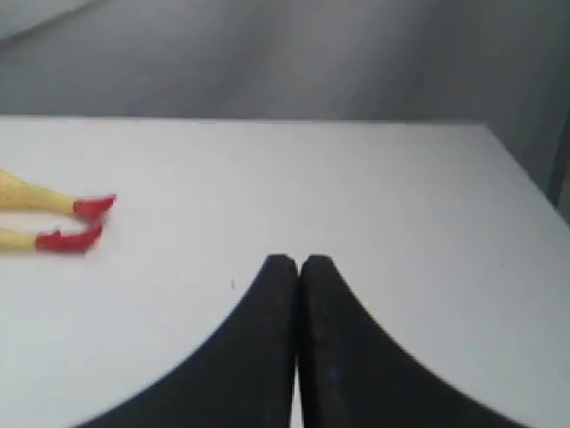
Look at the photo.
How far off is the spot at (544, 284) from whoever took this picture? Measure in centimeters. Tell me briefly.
Relative to the camera, the spot at (544, 284) sits at a depth of 45.4 centimeters.
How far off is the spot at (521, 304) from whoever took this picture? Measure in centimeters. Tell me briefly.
Relative to the camera, the spot at (521, 304) sits at a depth of 43.4 centimeters.
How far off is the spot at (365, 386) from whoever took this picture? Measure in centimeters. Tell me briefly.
Relative to the camera, the spot at (365, 386) sits at a depth of 7.1 centimeters.
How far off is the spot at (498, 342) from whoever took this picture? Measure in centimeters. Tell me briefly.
Relative to the camera, the spot at (498, 342) sits at a depth of 40.2 centimeters.
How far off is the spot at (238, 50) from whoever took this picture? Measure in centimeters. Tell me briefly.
Relative to the camera, the spot at (238, 50) sits at a depth of 83.5 centimeters.
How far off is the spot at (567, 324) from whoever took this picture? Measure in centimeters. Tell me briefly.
Relative to the camera, the spot at (567, 324) sits at a depth of 41.9 centimeters.
